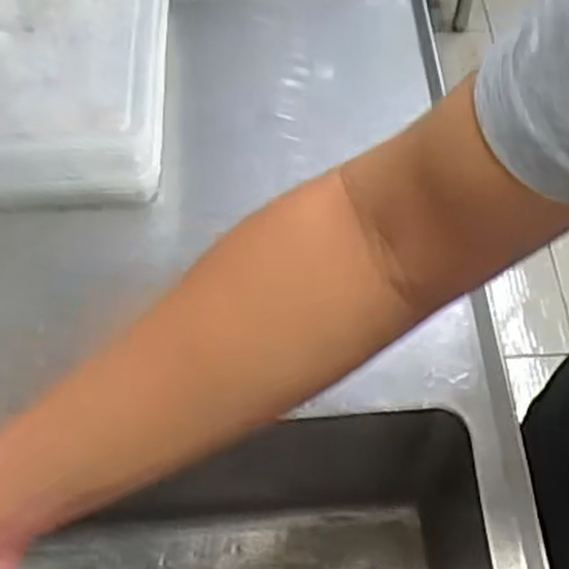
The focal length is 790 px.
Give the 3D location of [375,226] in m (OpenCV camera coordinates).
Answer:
(0.042, -0.027, 0.361)

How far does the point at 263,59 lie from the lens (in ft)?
2.714

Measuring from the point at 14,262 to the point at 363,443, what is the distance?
0.375 m

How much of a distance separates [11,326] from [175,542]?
286 millimetres

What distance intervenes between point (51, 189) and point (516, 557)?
475 mm

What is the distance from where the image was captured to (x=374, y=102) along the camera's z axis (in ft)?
2.625

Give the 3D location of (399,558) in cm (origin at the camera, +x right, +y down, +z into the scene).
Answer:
(11.6, 27.2, 81.6)

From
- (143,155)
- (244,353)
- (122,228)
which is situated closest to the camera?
(244,353)

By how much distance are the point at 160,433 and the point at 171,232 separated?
15.06 inches

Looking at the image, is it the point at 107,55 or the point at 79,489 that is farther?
the point at 107,55

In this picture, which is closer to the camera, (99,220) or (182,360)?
(182,360)

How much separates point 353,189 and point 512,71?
10.5 centimetres

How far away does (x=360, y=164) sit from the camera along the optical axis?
366 mm

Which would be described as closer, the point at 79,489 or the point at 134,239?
the point at 79,489

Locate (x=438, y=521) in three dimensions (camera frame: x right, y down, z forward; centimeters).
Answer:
(15.9, 24.0, 82.8)

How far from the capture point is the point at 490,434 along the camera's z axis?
59.2cm

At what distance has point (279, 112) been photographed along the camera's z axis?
80.7 cm

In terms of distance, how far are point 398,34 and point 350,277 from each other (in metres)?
0.551

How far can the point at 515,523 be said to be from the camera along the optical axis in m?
0.566

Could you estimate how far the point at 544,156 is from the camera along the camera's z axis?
0.917 ft

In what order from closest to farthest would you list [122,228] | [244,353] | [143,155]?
[244,353], [143,155], [122,228]

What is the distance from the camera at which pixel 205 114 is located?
793 millimetres

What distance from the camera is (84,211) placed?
0.728 m
